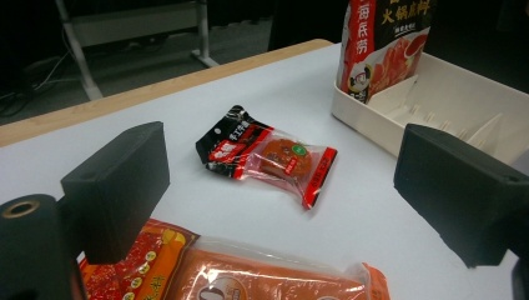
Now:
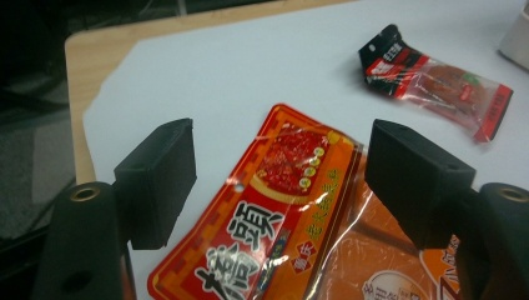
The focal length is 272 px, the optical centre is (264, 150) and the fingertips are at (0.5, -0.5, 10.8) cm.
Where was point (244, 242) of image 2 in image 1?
out of view
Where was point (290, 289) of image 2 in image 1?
out of view
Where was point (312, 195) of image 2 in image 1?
out of view
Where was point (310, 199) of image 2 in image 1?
out of view
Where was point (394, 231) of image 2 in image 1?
out of view
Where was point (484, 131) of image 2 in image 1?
[306, 200]
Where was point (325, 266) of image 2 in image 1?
out of view
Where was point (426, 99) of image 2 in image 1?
[262, 175]
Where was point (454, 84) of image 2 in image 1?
[283, 158]
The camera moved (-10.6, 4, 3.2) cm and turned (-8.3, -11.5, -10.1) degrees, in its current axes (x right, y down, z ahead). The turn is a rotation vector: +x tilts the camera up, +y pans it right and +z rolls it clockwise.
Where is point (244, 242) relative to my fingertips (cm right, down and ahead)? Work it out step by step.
Match in image 1: out of view, so can't triangulate
Estimated depth ≈ 17.5 cm
Right of the camera = (x - centre x) × depth / focal length = (244 - 264) × 17.5 / 272 = -1.3 cm
Down from the camera = (y - centre y) × depth / focal length = (242 - 150) × 17.5 / 272 = 5.9 cm
From the fingertips = (right, down, depth) - fingertips = (-1.3, 5.9, 17.5) - (0.5, -0.5, 10.8) = (-1.8, 6.4, 6.7) cm
Between the fingers? no
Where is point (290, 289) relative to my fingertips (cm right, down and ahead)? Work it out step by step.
Match in image 1: out of view, so can't triangulate
Estimated depth ≈ 15.5 cm
Right of the camera = (x - centre x) × depth / focal length = (290 - 264) × 15.5 / 272 = 1.5 cm
Down from the camera = (y - centre y) × depth / focal length = (289 - 150) × 15.5 / 272 = 7.9 cm
From the fingertips = (right, down, depth) - fingertips = (1.5, 7.9, 15.5) - (0.5, -0.5, 10.8) = (1.0, 8.4, 4.7) cm
Between the fingers? no
